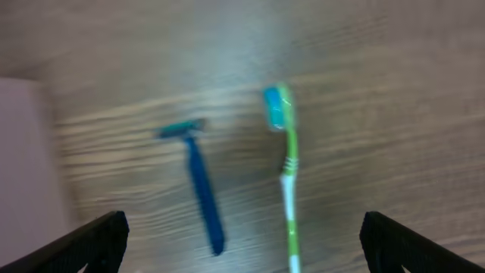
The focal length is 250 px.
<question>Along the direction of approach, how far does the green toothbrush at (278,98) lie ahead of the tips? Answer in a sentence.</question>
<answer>The remaining forward travel before the fingers are even with the green toothbrush at (278,98) is 4.6 in.</answer>
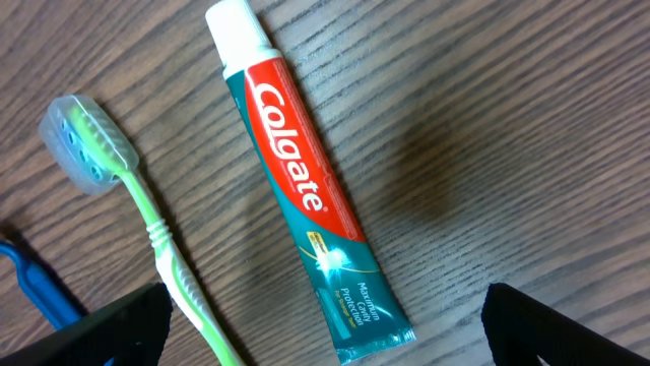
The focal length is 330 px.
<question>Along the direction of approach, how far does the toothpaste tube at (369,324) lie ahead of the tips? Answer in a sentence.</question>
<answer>The remaining forward travel before the fingers are even with the toothpaste tube at (369,324) is 1.0 in.</answer>
